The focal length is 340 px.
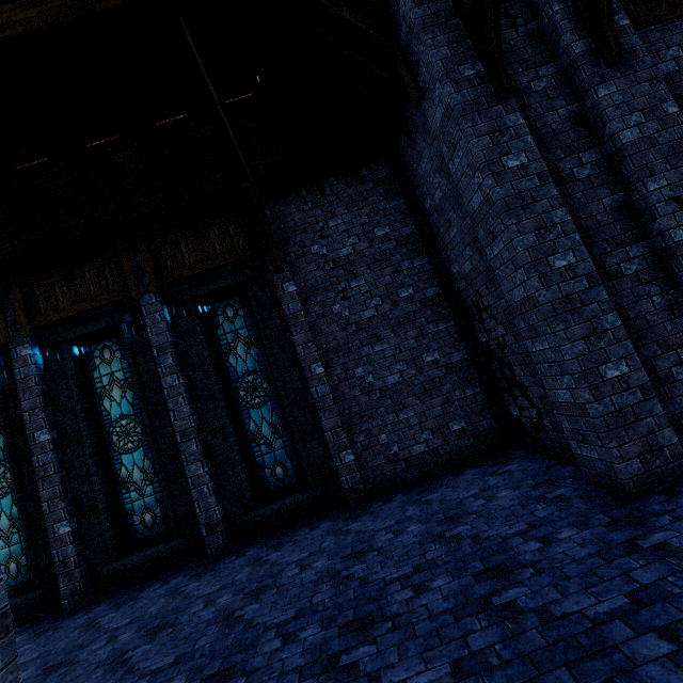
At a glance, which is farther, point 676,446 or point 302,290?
point 302,290

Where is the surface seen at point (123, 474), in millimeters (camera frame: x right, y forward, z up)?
(-4878, 7633, -2970)

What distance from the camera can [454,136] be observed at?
4980 millimetres

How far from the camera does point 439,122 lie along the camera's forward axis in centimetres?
525

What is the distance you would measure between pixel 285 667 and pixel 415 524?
103 inches

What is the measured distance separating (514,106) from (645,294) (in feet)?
10.2

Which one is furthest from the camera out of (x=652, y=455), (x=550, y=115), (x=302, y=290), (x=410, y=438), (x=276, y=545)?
(x=302, y=290)

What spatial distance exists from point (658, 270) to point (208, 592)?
8.17 meters

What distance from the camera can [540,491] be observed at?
16.1ft

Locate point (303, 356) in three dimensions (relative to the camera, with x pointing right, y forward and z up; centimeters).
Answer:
(-83, 746, -34)

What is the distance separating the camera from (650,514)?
11.8ft

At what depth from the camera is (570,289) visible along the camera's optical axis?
4.31 metres

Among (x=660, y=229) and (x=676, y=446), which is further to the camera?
(x=660, y=229)

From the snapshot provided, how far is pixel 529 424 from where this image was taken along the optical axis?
6301 mm

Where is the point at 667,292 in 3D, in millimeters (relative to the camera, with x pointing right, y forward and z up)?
(4382, 4590, 653)

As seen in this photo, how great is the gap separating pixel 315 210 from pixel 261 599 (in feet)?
24.3

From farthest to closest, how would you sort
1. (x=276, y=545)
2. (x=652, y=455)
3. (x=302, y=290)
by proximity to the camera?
(x=302, y=290) → (x=276, y=545) → (x=652, y=455)

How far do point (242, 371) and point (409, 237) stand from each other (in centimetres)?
496

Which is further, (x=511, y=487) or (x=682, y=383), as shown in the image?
(x=511, y=487)

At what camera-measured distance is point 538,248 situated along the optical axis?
440 cm

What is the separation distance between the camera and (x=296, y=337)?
24.7 ft

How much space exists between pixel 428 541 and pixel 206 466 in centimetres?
476

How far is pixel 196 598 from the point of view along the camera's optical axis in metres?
5.40
